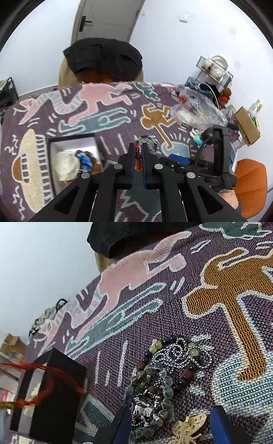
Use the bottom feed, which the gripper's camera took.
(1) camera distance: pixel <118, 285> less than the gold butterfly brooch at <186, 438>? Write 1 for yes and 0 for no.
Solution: 0
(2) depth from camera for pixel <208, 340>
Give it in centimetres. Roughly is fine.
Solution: 17 centimetres.
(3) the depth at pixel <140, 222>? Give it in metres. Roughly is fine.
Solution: 0.49 metres.
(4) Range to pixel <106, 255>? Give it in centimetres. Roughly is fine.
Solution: 53 centimetres.
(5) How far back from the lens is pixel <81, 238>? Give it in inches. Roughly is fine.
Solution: 58 inches.
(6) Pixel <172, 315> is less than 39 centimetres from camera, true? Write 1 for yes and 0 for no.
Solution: 1
